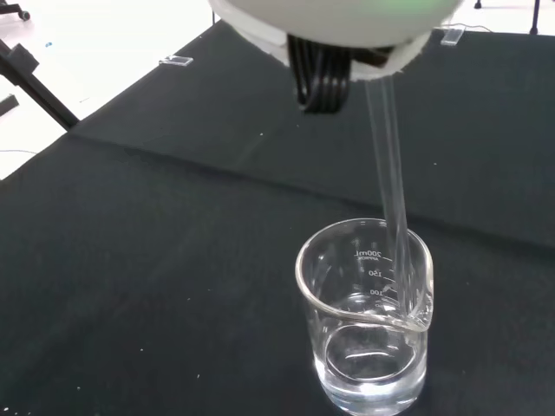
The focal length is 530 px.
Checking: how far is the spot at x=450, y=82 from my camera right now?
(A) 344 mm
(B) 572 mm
(B)
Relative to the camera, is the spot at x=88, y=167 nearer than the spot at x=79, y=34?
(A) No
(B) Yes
(B)
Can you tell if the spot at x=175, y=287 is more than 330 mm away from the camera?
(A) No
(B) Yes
(B)
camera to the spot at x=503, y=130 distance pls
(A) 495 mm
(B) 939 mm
(A)
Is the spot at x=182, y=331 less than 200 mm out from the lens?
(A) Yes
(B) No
(B)
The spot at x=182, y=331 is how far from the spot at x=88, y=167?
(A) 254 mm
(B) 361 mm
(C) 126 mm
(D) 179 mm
(A)
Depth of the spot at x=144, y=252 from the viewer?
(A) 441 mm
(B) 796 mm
(A)
